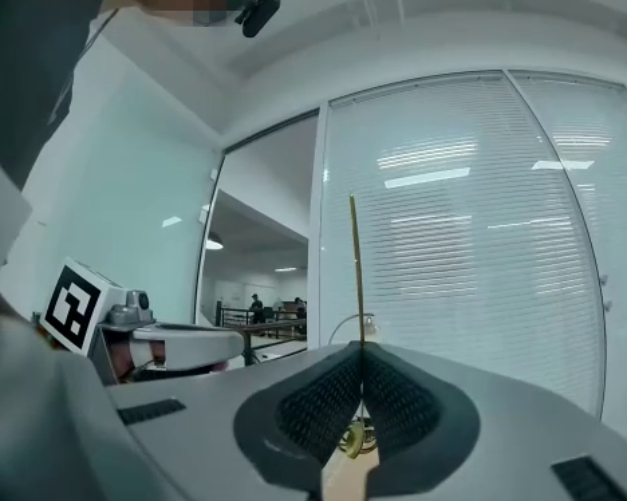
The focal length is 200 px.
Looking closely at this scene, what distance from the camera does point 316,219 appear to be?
2.908ft

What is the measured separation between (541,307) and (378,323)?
562 mm

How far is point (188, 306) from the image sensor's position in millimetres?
1217

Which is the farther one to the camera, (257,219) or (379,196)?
(257,219)

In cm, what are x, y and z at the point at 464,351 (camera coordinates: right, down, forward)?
(45.7, 33.2, 48.8)

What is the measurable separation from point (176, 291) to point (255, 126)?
120.7 centimetres

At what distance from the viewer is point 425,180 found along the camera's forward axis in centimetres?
68.9

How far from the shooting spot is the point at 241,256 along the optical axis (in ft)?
13.161

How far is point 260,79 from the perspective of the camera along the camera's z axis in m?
1.623

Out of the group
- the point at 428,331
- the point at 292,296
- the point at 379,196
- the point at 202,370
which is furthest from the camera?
the point at 292,296

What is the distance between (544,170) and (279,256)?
3877 mm

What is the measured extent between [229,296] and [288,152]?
2995mm

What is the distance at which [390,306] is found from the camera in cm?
65.3

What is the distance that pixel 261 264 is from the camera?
408.6 centimetres

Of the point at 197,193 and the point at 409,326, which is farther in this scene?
the point at 197,193

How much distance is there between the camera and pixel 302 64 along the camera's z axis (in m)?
1.376

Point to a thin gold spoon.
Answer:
[359,287]

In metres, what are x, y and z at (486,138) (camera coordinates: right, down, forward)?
(0.703, -0.478, 0.577)
